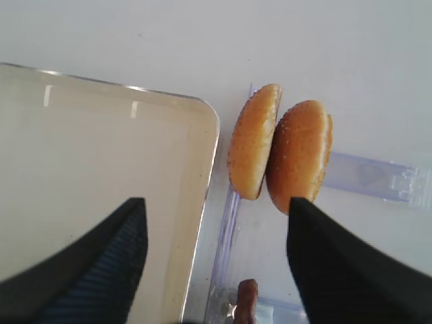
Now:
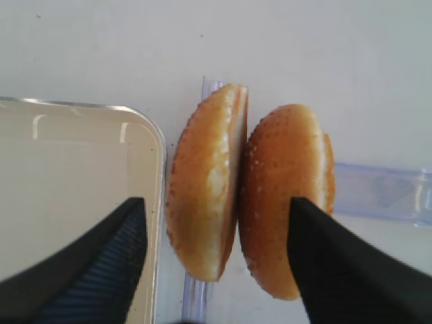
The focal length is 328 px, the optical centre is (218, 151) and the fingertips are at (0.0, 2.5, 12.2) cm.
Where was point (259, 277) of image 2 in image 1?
[276, 201]
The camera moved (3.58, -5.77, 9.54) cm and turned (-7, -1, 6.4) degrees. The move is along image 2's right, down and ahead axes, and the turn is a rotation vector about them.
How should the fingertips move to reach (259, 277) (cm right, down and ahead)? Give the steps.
Match in image 1: (276, 201)
Lens distortion: small
With the camera's turn undone = (276, 201) rotated by (7, 1, -6.4) degrees = (284, 154)
Disparity in y = 154 - 277 = -123 px
Pixels from centre = 154 - 151 = 3 px
Depth = (focal length * move down - pixels from centre * move ahead) / disparity = (328 * (-5.77) - 3 * 9.54) / (-123) = (-1892.56 - 28.62) / (-123) = -1921.18 / (-123) = 15.6 cm
Right of the camera = (x - centre x) * depth / focal length = (259 - 218) * 15.6 / 328 = 2.0 cm
Down from the camera = (y - centre y) * depth / focal length = (277 - 151) * 15.6 / 328 = 6.0 cm
From the fingertips = (right, down, depth) - fingertips = (2.0, 6.0, 15.6) - (0.0, 2.5, 12.2) = (2.0, 3.5, 3.4) cm
Between the fingers? no
